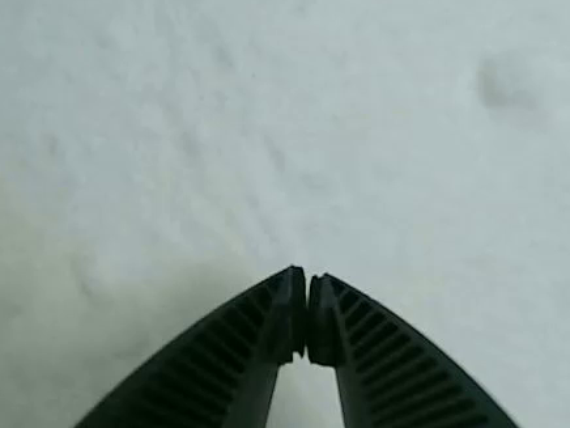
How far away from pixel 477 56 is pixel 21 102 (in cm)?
13.6

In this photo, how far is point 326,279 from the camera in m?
0.130

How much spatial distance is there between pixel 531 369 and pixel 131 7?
0.156m

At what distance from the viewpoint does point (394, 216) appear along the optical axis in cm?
16.7

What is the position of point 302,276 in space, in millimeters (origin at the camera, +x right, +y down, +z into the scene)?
(4, 14, 136)

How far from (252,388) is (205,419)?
0.015 metres

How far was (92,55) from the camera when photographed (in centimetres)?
18.3

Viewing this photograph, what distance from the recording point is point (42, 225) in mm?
175

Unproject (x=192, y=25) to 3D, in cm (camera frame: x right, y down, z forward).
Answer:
(-2.8, -5.7, 18.2)

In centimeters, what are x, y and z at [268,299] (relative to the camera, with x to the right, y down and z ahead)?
(-0.3, 1.8, 12.6)

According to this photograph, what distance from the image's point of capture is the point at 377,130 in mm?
171

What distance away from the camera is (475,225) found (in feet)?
0.538

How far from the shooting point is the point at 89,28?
0.184 m

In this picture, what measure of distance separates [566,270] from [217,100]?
110mm

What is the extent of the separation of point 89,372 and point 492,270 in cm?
11.4

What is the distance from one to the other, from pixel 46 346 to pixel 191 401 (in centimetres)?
9.0

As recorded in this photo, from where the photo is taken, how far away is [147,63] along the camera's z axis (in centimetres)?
18.1

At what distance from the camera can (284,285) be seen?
5.03 inches
